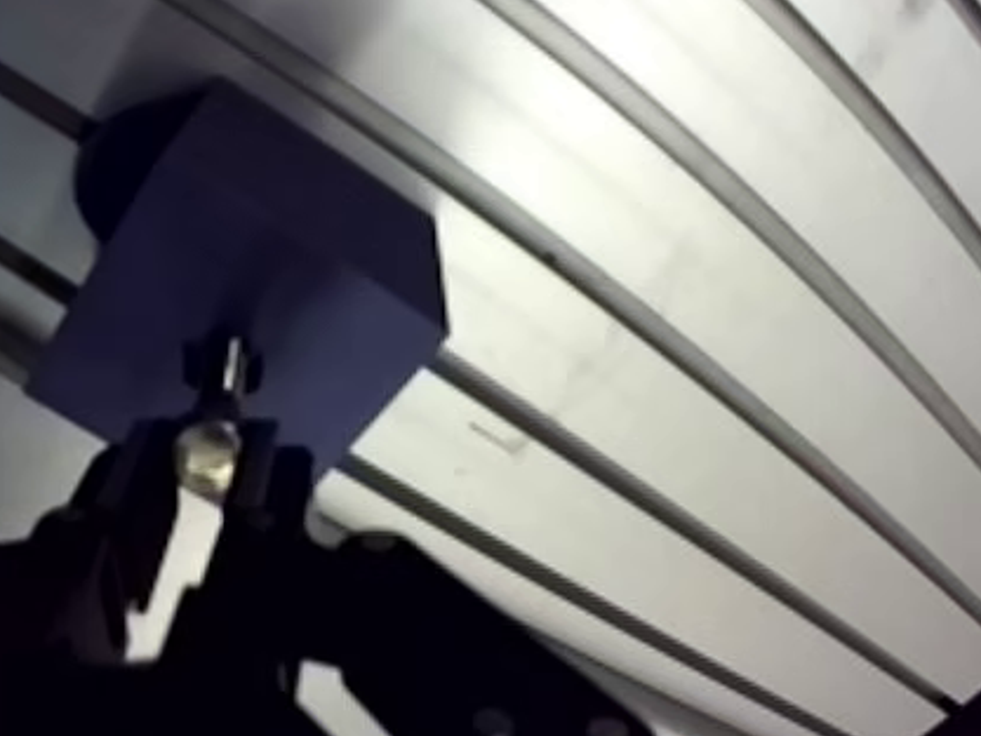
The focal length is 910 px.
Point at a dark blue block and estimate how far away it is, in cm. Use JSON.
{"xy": [267, 243], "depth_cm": 18.9}
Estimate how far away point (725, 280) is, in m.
0.267
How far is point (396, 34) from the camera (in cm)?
23.2
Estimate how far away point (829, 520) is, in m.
0.317
